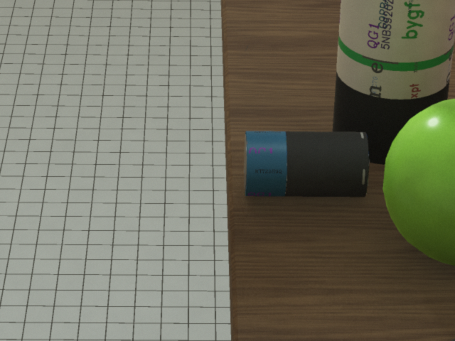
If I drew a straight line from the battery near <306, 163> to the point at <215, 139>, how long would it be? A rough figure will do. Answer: The distance is about 1.8 m.
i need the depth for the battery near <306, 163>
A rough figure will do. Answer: Approximately 0.8 m.
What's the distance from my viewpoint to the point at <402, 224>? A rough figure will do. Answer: Its depth is about 0.7 m.
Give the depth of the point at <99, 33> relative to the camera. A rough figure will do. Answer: Maybe 2.9 m.
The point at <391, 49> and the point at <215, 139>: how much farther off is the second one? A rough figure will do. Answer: About 1.8 m further away.
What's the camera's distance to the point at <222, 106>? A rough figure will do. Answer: Maybe 2.7 m.
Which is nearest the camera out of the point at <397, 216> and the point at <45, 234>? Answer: The point at <397, 216>, it seems.
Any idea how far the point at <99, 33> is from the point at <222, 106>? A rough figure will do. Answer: I'd say 0.4 m.
